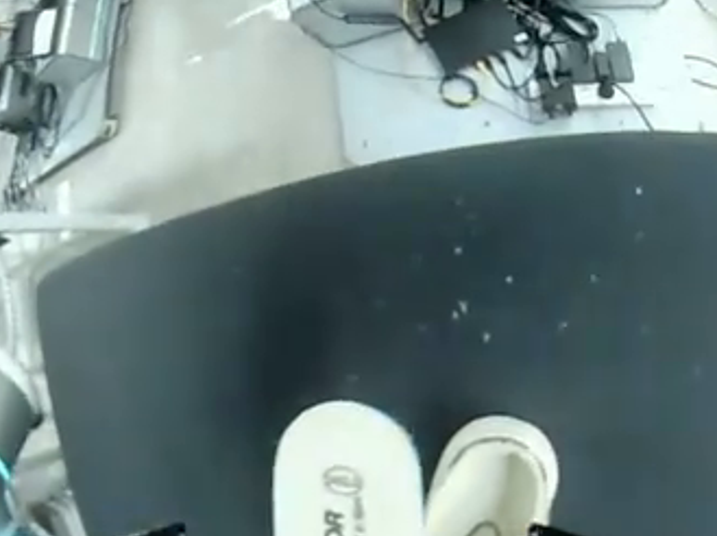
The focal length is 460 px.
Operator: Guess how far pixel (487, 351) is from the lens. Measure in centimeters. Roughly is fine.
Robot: 28 cm
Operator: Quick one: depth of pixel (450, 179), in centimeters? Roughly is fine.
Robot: 30 cm
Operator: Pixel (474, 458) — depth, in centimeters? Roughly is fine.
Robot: 24 cm
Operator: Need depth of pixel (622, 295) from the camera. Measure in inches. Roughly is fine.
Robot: 10 in
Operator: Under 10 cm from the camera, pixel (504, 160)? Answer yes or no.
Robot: No
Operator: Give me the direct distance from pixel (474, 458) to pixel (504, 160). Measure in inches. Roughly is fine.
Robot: 7 in
